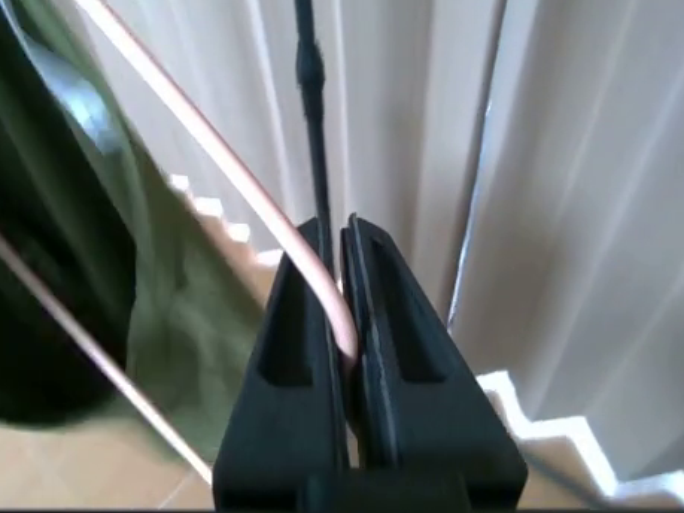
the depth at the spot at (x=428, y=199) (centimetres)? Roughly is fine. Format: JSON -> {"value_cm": 82}
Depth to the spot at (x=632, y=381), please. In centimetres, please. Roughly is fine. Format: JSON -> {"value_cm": 90}
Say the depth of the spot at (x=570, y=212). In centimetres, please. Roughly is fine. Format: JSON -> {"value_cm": 71}
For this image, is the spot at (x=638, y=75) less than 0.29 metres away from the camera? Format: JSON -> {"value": false}
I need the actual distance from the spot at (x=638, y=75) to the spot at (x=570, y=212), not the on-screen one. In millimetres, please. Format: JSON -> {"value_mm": 217}
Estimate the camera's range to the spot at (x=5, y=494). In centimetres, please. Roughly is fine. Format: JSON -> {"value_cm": 105}
